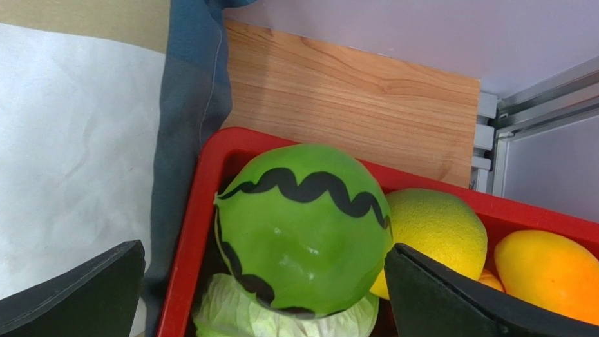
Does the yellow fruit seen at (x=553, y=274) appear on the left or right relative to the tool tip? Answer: right
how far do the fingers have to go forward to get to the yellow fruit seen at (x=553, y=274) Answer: around 40 mm
